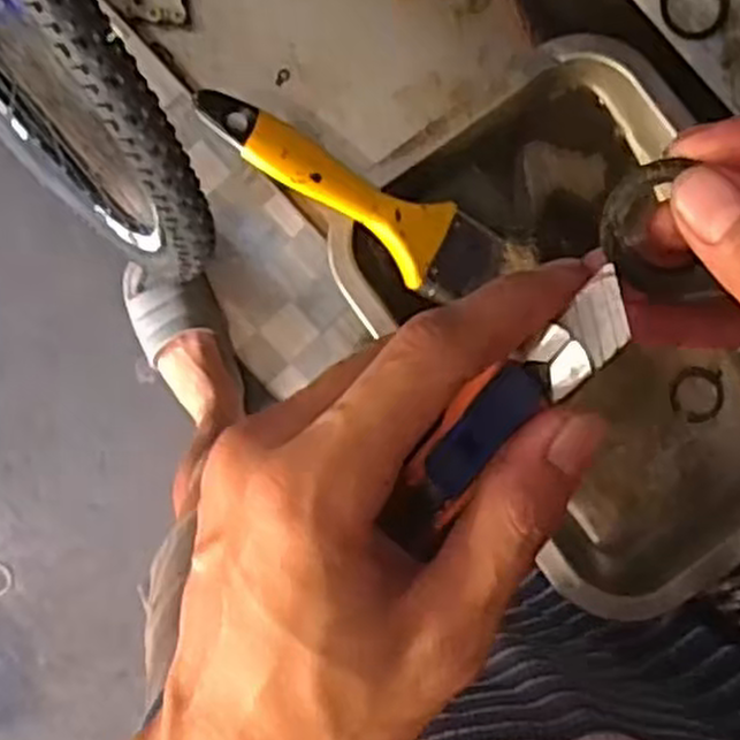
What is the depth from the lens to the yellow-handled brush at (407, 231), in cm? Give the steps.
Opposite edges: (200, 89), (481, 286)
Real span across the view ≈ 16.6 cm
Span in the image = √((481 - 200)² + (286 - 89)²) = 343 px
Focal length ≈ 890 px
Distance = focal length · real span / span in the image = 890 · 16.6 / 343 = 43.1 cm
